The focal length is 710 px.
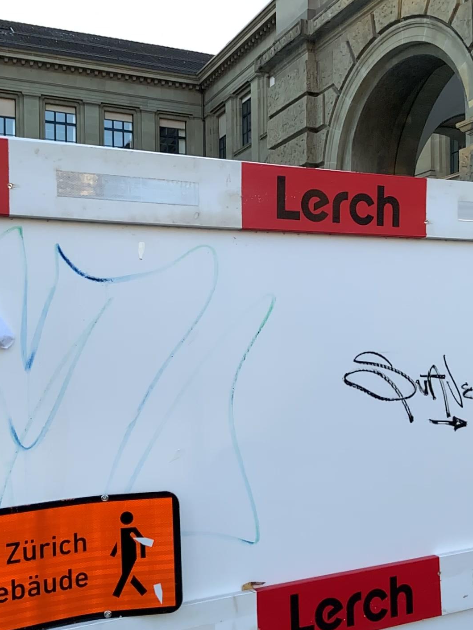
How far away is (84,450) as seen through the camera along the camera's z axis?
1.44 m

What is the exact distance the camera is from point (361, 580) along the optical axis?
168 cm

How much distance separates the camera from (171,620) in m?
1.47

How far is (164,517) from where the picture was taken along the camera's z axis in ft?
4.75

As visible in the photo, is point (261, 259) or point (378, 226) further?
point (378, 226)

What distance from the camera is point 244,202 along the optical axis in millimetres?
1599

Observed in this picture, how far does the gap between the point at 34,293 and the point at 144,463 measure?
16.4 inches

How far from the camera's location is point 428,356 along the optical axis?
1824 mm

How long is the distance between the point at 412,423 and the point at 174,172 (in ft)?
2.81

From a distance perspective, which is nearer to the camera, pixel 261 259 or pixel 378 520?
pixel 261 259

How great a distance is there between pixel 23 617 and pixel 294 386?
748 mm

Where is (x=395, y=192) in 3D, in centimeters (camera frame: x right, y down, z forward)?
(39, -30, 175)

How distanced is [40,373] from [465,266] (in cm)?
112

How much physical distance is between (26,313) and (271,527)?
72cm

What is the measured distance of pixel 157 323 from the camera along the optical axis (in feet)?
4.95

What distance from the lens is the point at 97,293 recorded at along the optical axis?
57.7 inches

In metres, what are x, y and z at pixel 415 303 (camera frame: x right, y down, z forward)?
(0.45, -0.03, 1.81)

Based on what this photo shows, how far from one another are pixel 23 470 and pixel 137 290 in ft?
1.40

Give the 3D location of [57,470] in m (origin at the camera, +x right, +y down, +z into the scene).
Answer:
(-0.36, 0.31, 1.42)

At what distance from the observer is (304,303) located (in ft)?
5.49
